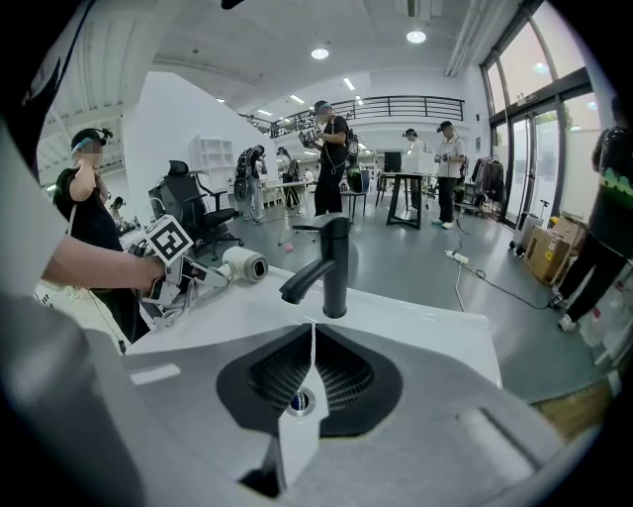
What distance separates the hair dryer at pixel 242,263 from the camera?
32.7cm.
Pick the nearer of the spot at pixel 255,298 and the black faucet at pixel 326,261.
The black faucet at pixel 326,261 is closest.
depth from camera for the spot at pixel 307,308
I'd estimate 27.1cm.
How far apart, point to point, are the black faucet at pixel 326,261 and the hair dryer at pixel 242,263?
The distance is about 23.1cm.
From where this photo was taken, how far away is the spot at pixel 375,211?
Close to 271.0cm.
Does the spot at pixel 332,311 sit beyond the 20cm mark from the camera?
yep
